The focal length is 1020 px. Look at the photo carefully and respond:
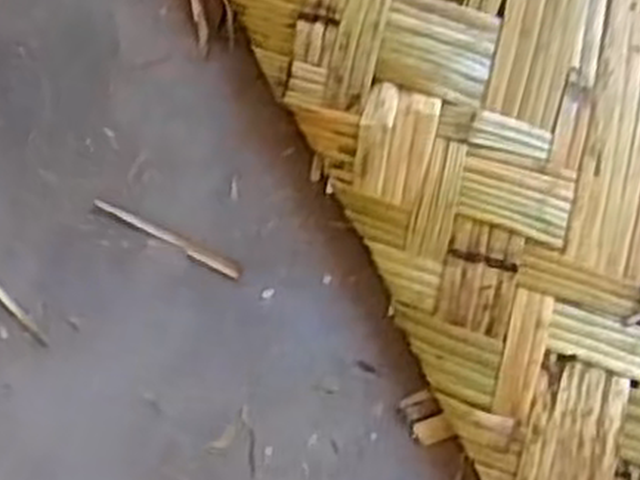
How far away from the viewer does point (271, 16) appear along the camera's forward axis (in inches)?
16.65

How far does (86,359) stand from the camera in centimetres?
42.3

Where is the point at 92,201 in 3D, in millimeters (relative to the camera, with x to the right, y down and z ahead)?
(-97, -16, 433)

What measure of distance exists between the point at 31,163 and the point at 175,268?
78mm

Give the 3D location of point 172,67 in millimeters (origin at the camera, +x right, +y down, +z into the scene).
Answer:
(-64, -75, 442)

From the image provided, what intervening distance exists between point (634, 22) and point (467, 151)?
0.094 meters

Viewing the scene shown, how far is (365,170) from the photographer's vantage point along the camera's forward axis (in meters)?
0.411

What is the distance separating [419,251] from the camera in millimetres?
408

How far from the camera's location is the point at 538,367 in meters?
0.398

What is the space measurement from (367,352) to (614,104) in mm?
142

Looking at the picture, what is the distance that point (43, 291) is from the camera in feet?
1.400

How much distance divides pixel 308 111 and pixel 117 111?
8.5 cm

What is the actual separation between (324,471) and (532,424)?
86 mm

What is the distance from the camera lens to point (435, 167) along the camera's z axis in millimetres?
406

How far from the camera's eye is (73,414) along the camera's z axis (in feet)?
1.375

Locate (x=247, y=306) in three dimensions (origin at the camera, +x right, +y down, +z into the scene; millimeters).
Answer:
(-30, 28, 427)

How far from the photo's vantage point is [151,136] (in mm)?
438

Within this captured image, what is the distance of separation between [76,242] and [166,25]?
103 millimetres
